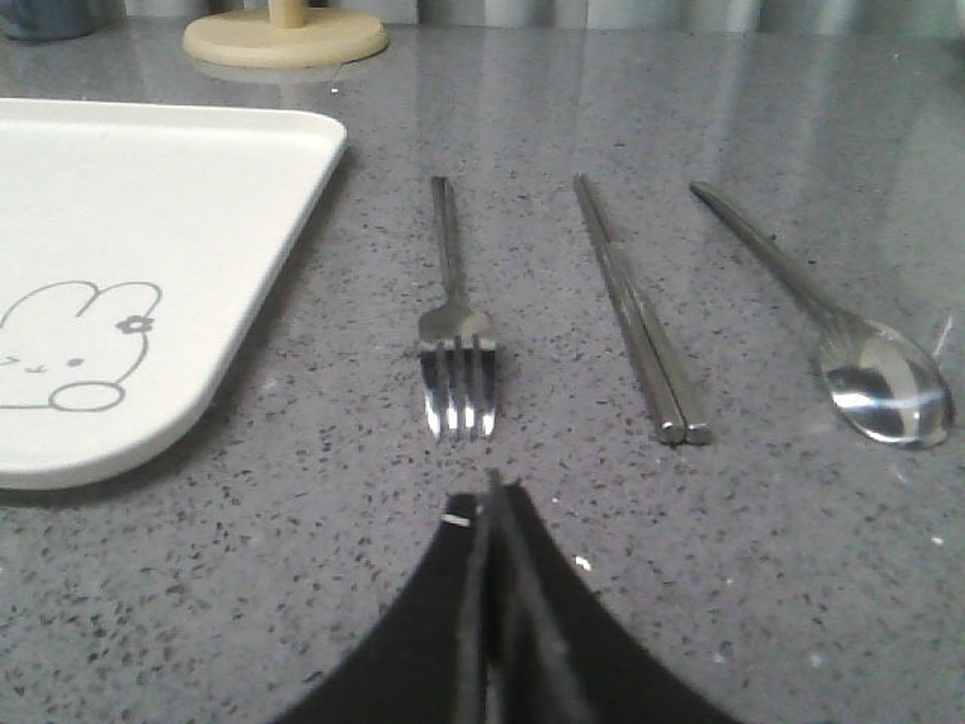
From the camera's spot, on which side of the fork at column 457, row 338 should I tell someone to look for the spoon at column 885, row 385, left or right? right
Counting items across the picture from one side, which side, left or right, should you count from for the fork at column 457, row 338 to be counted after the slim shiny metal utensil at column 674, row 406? right
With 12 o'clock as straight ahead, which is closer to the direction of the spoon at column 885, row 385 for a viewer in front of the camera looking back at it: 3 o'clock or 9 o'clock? 9 o'clock
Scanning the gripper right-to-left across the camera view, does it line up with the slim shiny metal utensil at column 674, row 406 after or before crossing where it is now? before
